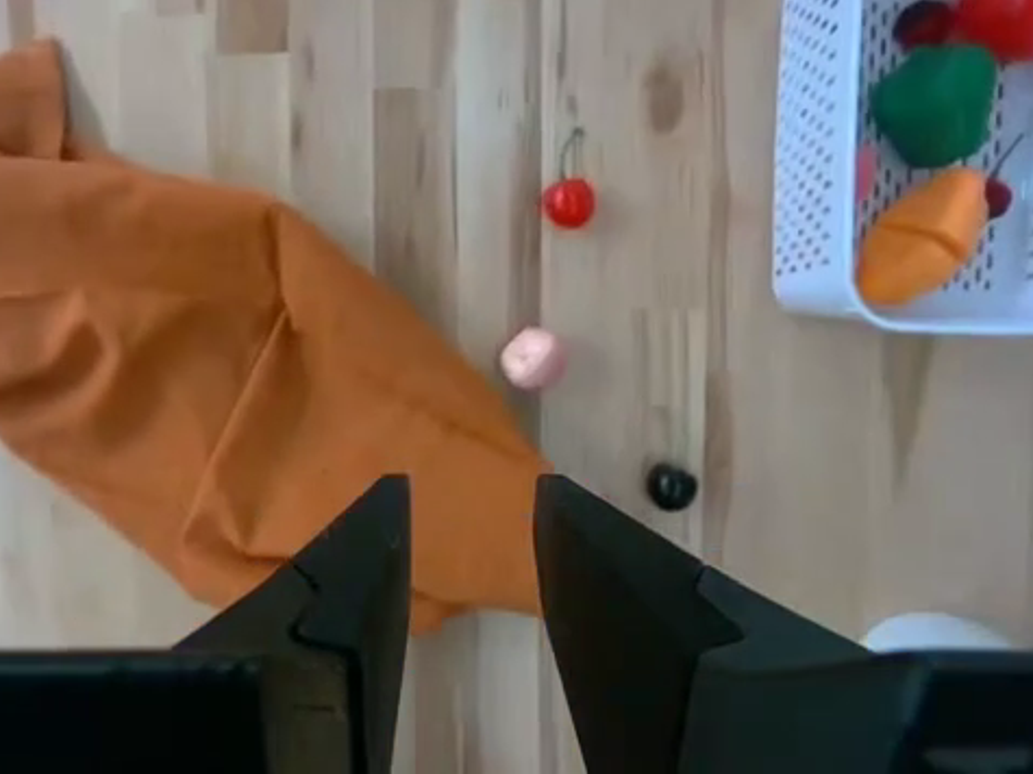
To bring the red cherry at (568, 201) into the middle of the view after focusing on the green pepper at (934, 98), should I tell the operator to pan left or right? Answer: Left
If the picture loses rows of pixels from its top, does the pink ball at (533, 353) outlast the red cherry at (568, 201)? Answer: Yes
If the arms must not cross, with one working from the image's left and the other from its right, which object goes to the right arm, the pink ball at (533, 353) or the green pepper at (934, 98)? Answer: The green pepper
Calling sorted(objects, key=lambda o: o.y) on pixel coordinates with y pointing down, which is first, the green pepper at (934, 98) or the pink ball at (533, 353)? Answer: The green pepper
